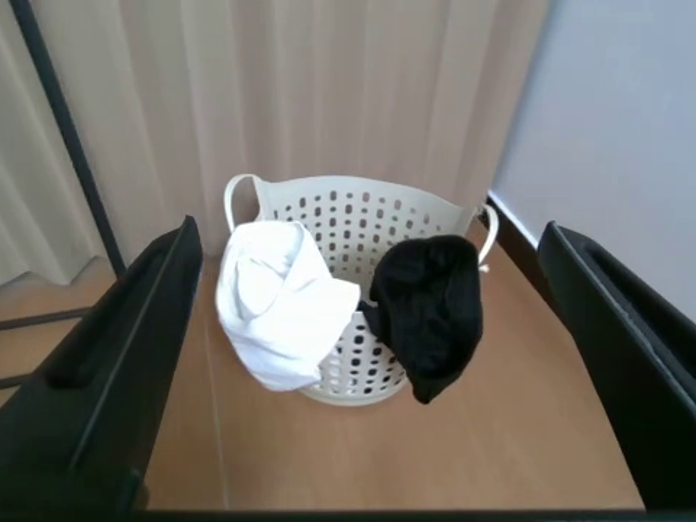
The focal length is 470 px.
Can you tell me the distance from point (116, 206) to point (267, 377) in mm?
577

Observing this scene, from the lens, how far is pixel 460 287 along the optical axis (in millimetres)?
692

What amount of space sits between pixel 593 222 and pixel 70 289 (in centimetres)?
124.2

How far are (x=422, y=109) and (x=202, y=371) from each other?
2.577 ft

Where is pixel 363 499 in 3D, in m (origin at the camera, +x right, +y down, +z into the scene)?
(0.028, 0.421, 0.830)

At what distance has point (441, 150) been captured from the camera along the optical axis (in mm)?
1233

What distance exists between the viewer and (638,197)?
0.93 metres

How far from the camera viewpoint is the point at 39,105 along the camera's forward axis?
89.5cm

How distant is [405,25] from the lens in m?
0.97

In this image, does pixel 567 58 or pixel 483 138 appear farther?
pixel 483 138

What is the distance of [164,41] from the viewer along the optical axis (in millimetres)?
855

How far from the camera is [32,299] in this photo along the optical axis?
43.84 inches

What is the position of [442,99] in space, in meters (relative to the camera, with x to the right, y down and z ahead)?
(0.228, -0.386, 1.124)

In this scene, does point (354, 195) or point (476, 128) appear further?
point (476, 128)

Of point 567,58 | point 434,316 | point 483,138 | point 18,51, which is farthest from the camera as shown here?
point 483,138

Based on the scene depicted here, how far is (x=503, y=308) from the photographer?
1184 millimetres

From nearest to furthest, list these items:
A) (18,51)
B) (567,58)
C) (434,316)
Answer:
(434,316) < (18,51) < (567,58)

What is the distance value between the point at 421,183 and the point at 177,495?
0.93 m

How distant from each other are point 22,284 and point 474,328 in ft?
3.60

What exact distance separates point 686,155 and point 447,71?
506mm

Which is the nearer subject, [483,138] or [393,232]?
[393,232]

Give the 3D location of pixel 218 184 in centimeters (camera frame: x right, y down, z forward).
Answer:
(-30.2, -17.9, 109.7)

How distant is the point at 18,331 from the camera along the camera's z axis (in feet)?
3.42
